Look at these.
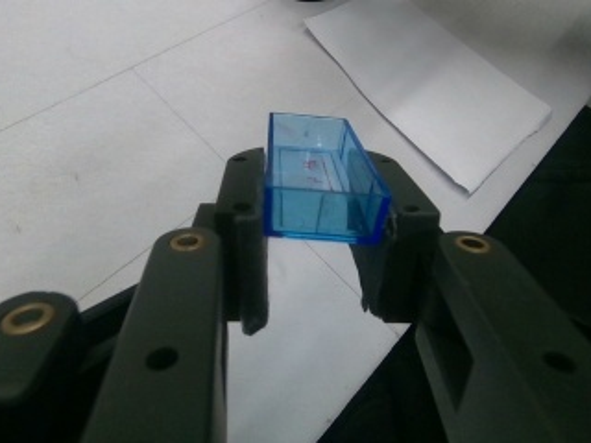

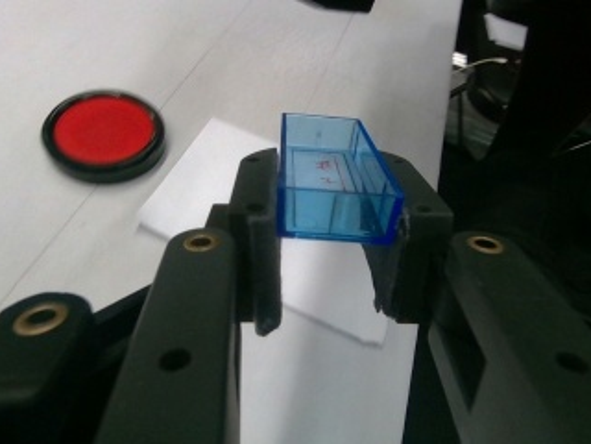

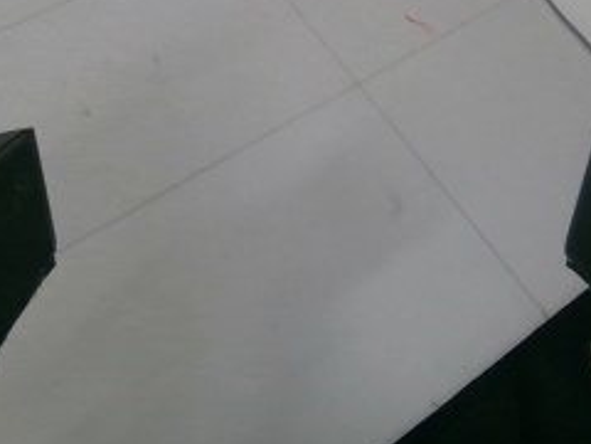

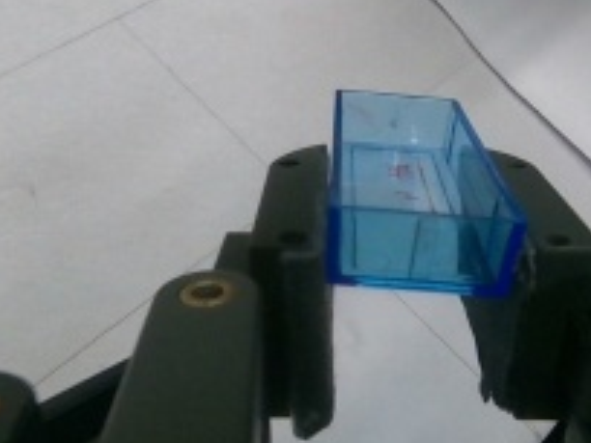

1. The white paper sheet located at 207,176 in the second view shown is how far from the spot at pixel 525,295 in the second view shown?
I'd say 21 centimeters.
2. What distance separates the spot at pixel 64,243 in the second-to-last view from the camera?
Estimated at 17 centimeters.
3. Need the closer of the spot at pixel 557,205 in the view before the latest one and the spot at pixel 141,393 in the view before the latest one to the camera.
Should be the spot at pixel 141,393 in the view before the latest one.
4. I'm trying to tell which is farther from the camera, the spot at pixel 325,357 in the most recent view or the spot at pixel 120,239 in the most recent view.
The spot at pixel 120,239 in the most recent view lies farther out.
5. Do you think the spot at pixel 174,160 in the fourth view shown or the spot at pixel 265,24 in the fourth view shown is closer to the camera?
The spot at pixel 174,160 in the fourth view shown sits closer.
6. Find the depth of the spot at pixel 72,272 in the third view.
Around 17 centimeters.
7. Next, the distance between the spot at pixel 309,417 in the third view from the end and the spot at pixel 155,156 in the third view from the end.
Looks like 17 centimeters.
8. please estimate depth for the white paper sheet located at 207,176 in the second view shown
Somewhere near 25 centimeters.
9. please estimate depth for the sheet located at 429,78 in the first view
The sheet located at 429,78 in the first view sits about 27 centimeters away.
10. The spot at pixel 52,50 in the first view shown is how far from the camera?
About 21 centimeters from the camera.
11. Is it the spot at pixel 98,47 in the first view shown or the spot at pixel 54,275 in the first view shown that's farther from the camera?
The spot at pixel 98,47 in the first view shown, by depth.
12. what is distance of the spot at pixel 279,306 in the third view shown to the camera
Roughly 18 centimeters.
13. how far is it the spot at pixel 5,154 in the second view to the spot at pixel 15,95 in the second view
~5 centimeters
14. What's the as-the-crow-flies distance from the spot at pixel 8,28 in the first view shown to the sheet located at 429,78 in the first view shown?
25 centimeters
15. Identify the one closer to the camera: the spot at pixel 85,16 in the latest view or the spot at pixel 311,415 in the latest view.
Looks like the spot at pixel 311,415 in the latest view.
